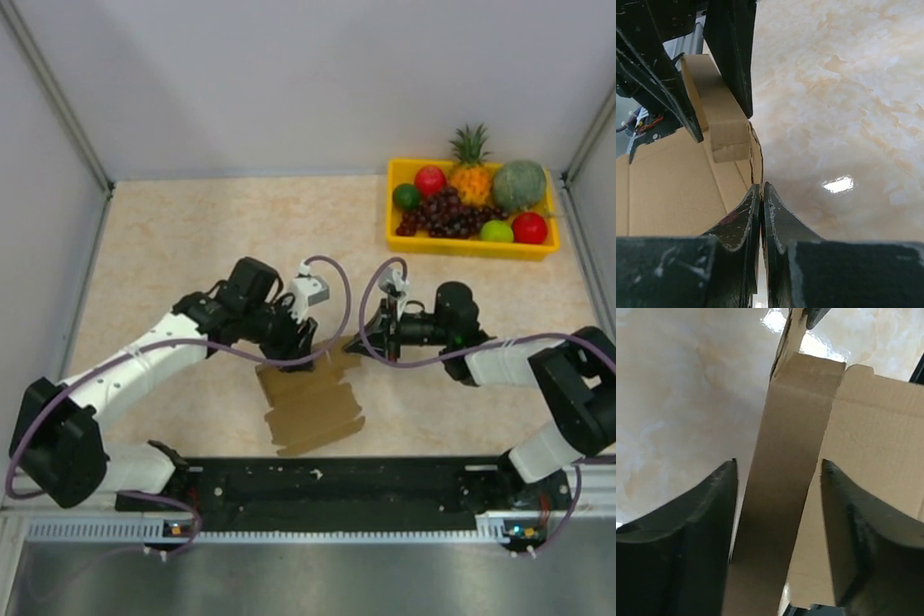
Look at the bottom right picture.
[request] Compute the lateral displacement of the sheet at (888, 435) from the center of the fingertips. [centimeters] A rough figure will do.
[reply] 7 cm to the right
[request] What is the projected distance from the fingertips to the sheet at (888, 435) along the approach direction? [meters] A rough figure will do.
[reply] 0.05 m
